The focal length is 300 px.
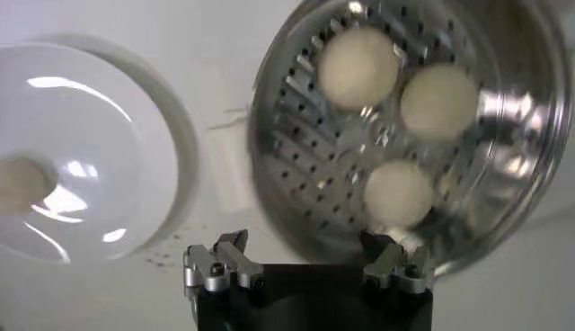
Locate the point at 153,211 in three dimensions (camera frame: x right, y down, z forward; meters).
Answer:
(-0.218, 0.071, 0.465)

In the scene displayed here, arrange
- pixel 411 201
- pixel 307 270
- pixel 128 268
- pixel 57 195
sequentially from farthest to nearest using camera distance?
pixel 128 268, pixel 57 195, pixel 411 201, pixel 307 270

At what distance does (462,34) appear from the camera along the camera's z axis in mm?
306

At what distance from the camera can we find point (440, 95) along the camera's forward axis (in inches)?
11.32

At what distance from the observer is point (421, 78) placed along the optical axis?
301 millimetres

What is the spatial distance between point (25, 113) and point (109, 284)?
29.7 centimetres

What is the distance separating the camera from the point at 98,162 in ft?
1.44

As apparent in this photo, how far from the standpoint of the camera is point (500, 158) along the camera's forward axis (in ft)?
1.07

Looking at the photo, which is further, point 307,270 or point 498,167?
point 498,167

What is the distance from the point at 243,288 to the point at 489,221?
0.27 metres

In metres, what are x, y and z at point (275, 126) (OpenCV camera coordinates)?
(-0.017, -0.043, 0.314)

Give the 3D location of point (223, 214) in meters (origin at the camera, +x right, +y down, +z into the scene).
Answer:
(-0.112, 0.079, 0.488)

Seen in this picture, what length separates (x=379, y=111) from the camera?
0.32 m

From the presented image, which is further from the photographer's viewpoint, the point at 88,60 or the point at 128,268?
the point at 128,268

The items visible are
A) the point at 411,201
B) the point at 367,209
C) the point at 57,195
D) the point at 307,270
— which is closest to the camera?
the point at 307,270

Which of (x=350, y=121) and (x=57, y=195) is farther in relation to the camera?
(x=57, y=195)

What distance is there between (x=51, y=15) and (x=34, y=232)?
0.32m

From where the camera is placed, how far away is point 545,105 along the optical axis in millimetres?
281

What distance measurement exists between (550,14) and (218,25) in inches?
14.32

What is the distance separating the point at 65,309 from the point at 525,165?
0.71m

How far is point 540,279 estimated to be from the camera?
56.2 centimetres

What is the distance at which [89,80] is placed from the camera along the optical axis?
400 mm

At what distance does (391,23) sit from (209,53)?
0.816ft
